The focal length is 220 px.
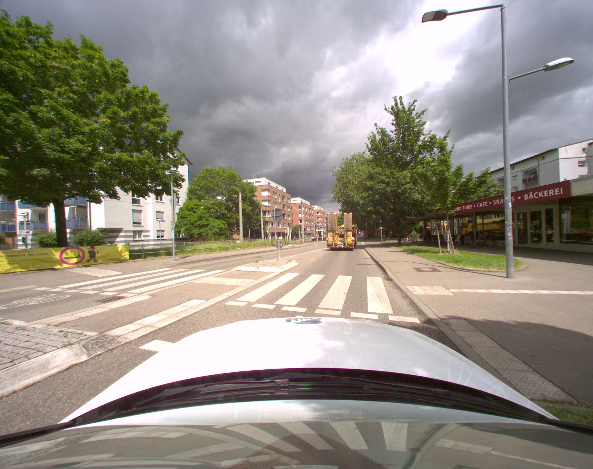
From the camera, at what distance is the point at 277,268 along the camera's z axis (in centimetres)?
928

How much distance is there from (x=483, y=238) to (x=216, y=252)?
22949 millimetres

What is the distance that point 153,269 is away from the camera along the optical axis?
10.5 meters

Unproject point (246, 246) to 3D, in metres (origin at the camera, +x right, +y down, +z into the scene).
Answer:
(-5.69, 1.43, 23.38)

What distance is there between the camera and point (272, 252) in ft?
64.2

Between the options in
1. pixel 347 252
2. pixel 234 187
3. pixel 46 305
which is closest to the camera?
pixel 46 305

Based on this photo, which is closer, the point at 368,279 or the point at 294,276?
the point at 368,279

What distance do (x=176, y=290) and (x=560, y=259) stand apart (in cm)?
1562

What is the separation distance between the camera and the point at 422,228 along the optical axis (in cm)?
3513

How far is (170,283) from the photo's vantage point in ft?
24.6

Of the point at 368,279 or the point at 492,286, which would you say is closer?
the point at 492,286

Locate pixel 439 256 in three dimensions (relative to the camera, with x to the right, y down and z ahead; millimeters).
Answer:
(7462, 1214, 11909)

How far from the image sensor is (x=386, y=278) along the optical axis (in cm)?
777

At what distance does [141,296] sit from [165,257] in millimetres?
9871

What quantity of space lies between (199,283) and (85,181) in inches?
542

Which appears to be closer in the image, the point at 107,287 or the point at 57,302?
the point at 57,302

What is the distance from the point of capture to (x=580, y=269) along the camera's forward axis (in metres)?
7.70

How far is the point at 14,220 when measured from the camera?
29.1 m

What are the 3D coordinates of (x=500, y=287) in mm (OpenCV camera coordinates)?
(5178, 1383, 5747)

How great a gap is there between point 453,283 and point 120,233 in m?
34.3

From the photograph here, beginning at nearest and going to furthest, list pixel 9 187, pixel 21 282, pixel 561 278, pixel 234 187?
pixel 561 278 → pixel 21 282 → pixel 9 187 → pixel 234 187

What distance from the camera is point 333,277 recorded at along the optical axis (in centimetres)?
788

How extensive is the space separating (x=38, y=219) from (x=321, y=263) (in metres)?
39.0
